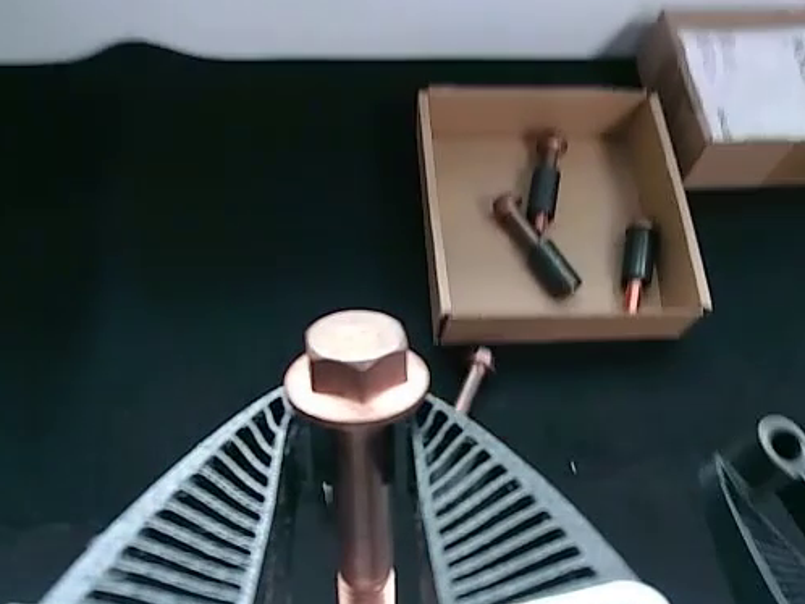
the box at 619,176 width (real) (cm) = 19.0
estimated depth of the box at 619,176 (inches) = 23.2
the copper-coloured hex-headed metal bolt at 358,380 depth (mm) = 114
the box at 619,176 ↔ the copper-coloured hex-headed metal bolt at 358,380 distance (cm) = 51.5
